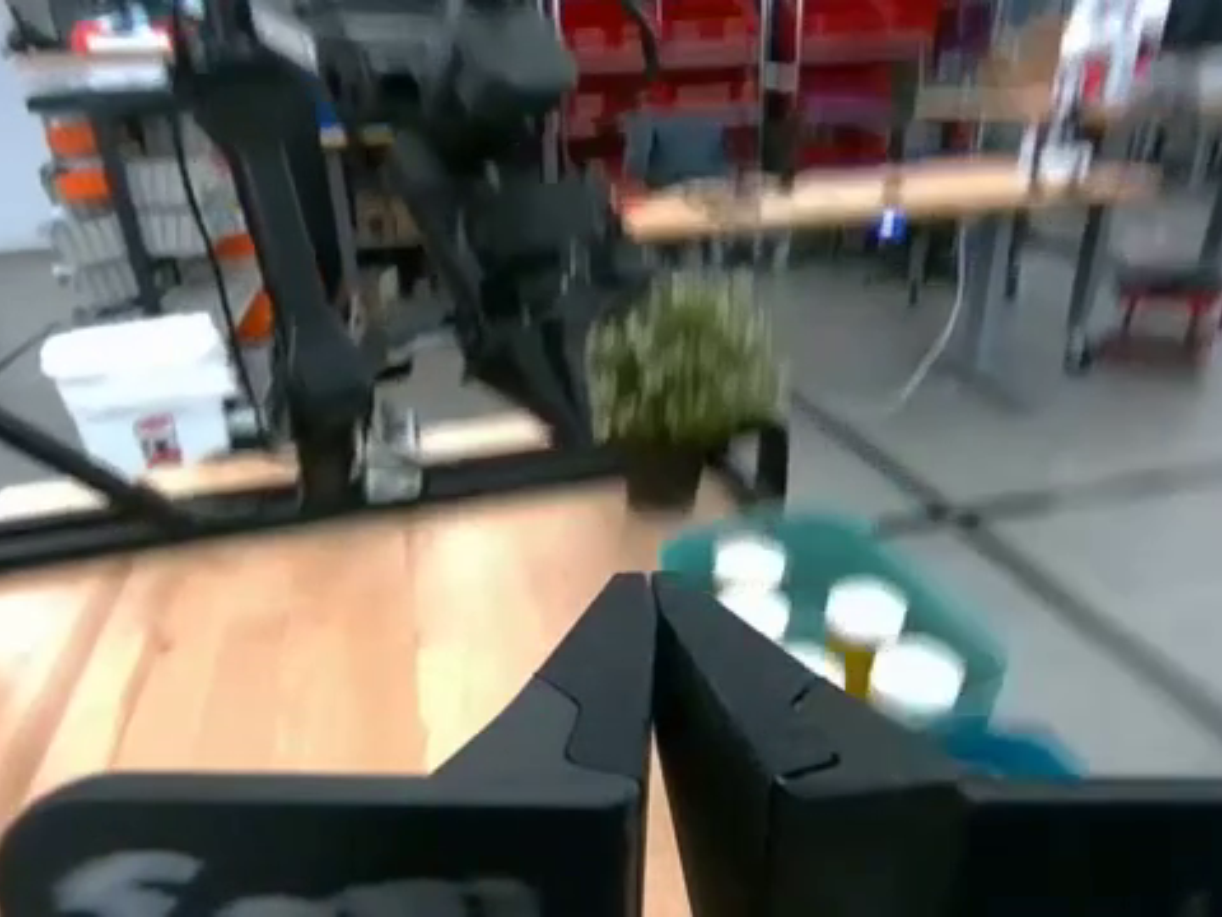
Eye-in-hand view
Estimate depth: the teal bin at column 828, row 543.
About 56.8 cm.
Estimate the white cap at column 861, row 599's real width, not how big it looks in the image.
4.5 cm or so.
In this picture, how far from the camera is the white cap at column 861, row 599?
It's 49.3 cm away.
